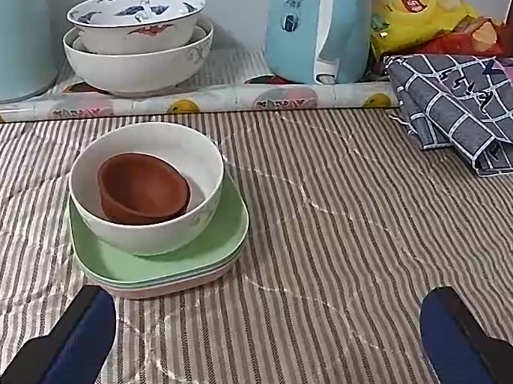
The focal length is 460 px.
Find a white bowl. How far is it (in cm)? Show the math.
Position in the image: (190, 151)
Opposite edges: (69, 188), (221, 188)
Apparent size = 221 - 69 = 152 px
True size: about 11.9 cm
Distance from the camera = focal length * true size / apparent size = 460 * 11.9 / 152 = 36.0 cm
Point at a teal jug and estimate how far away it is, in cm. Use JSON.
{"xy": [7, 26], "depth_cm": 47.9}
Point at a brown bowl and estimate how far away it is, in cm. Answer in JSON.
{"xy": [140, 188], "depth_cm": 36.1}
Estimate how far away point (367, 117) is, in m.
0.571
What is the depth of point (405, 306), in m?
0.354
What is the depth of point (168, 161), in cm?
38.3
